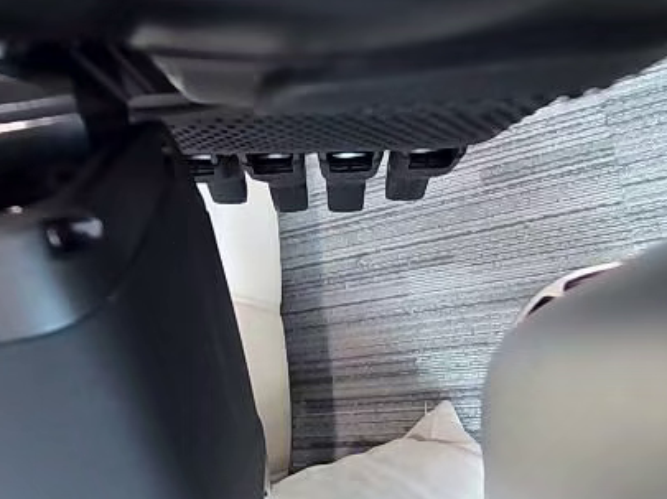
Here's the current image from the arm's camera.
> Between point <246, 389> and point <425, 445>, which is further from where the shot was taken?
point <425, 445>
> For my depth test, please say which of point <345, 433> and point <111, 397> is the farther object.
point <345, 433>
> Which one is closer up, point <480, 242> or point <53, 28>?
point <53, 28>
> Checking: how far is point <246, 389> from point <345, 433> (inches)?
22.4 inches
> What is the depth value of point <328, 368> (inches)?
24.9 inches
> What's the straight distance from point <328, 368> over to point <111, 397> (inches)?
23.7 inches
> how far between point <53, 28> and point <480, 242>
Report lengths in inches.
23.0 inches
